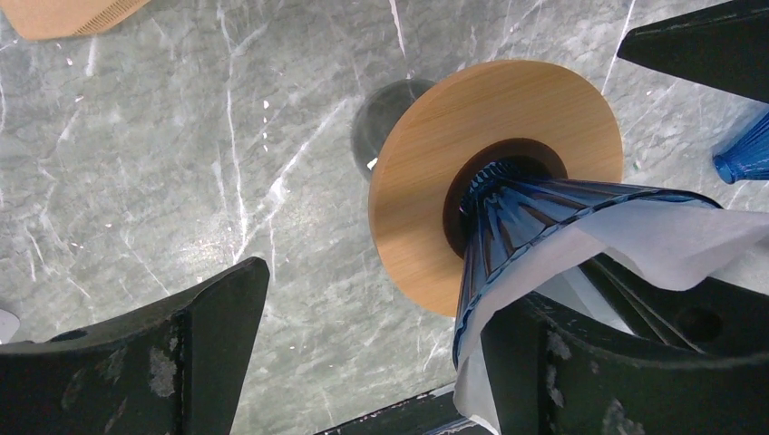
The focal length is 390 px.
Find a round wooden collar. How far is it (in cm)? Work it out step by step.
Location: (435, 172)
Endpoints: (379, 253), (589, 82)
Size in the image = sqrt((589 - 379)^2 + (253 - 82)^2) = 271 px
Real size: about 11.1 cm
Depth = focal length * real size / size in the image = 390 * 11.1 / 271 = 16.0 cm
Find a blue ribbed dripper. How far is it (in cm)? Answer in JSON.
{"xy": [517, 217], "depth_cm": 12.8}
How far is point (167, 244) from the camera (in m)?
0.284
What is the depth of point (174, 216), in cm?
27.7
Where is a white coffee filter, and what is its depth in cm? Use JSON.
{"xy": [671, 240], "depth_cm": 8.4}
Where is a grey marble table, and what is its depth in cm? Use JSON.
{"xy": [136, 163], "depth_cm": 25.7}
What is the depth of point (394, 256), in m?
0.168
